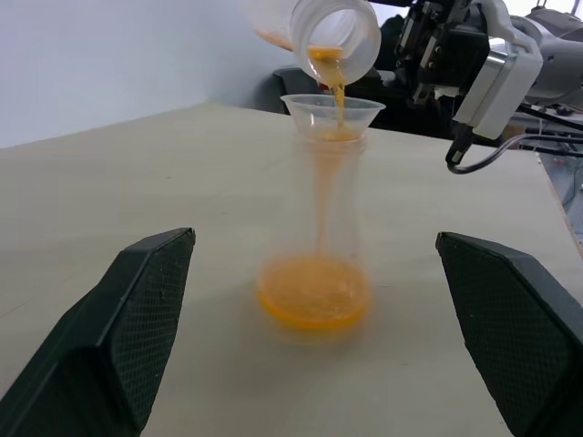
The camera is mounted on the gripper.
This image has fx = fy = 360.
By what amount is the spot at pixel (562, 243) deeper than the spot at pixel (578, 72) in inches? 5.4 inches
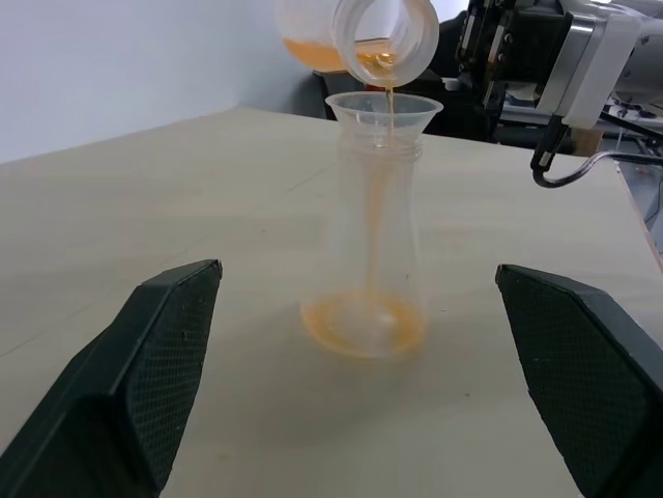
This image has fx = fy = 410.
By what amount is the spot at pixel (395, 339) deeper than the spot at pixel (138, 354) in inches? 8.1 inches
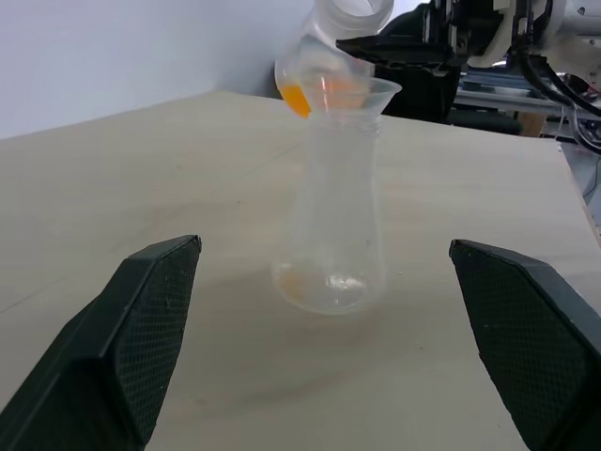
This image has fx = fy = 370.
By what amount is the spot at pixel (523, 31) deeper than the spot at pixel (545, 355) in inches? 7.6 inches
